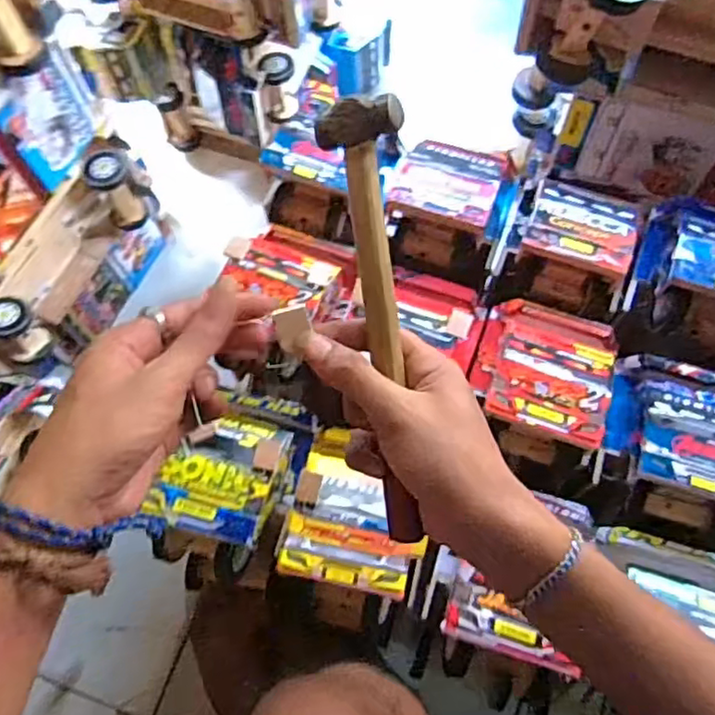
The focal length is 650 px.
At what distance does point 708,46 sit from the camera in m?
0.630

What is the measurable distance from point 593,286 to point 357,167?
0.370 m

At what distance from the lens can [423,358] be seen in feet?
1.156

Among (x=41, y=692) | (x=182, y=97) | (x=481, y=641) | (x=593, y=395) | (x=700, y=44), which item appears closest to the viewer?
(x=481, y=641)

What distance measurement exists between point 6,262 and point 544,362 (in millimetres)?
586

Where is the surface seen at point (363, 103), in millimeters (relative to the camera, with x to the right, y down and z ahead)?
(3, -129, 331)

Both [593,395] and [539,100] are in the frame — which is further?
[539,100]

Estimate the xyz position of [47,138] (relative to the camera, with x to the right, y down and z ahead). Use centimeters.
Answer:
(-33.0, -23.4, 69.5)

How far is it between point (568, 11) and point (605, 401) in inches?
14.98

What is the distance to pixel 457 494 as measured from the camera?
12.30 inches

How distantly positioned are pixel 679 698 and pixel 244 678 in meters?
0.575

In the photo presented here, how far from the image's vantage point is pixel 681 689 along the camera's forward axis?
0.315 metres

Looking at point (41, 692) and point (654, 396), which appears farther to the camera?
point (41, 692)

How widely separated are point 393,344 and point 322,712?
7.69 inches

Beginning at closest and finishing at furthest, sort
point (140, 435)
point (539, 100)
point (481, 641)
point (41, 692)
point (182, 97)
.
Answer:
point (140, 435)
point (481, 641)
point (41, 692)
point (539, 100)
point (182, 97)

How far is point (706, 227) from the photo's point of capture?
2.047 feet

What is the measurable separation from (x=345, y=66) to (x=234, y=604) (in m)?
0.790

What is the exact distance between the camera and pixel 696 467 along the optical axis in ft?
1.739

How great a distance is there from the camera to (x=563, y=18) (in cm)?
64.7

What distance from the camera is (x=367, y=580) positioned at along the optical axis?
19.88 inches

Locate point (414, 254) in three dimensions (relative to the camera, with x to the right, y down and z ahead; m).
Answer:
(0.060, -0.108, 0.685)

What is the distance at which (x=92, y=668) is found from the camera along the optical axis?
79.0 centimetres

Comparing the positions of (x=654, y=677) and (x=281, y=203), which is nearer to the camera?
(x=654, y=677)
